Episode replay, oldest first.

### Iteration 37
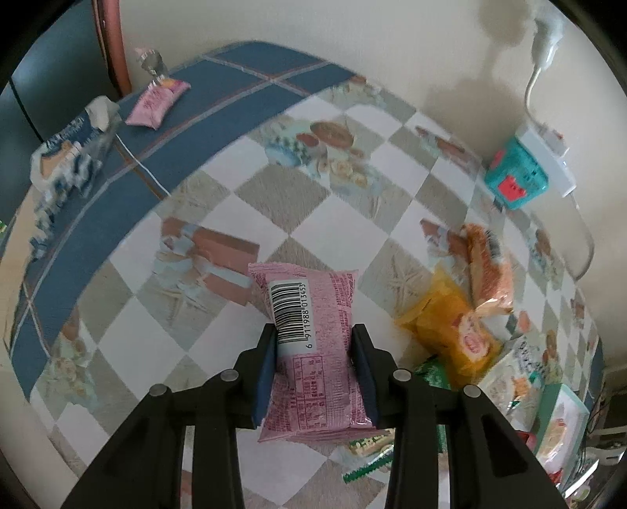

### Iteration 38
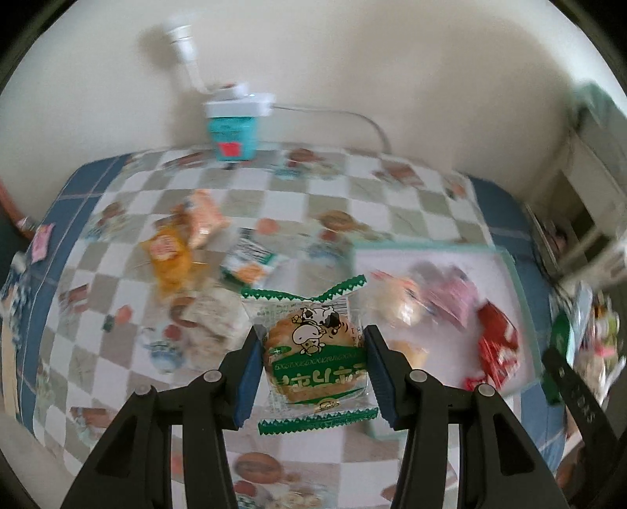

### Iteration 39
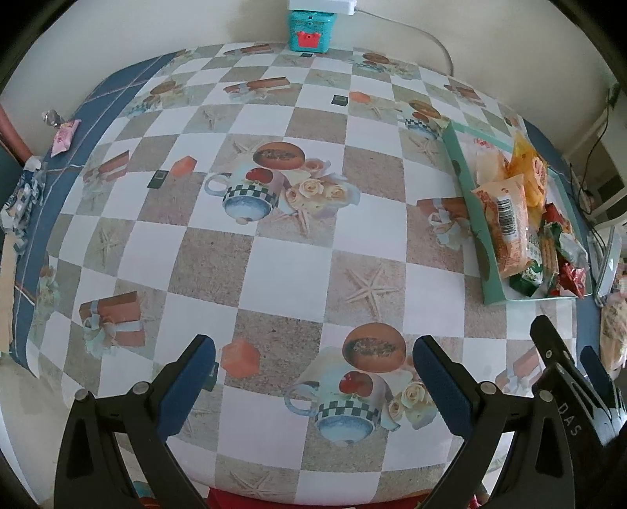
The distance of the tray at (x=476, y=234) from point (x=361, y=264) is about 13.2 centimeters.
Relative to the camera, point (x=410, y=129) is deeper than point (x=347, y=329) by 7.2 centimeters.
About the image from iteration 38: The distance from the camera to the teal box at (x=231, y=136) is 35.0 centimeters.
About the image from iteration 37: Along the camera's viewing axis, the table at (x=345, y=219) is 20.4 centimeters out.
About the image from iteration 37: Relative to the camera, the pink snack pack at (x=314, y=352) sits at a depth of 9.8 centimeters.
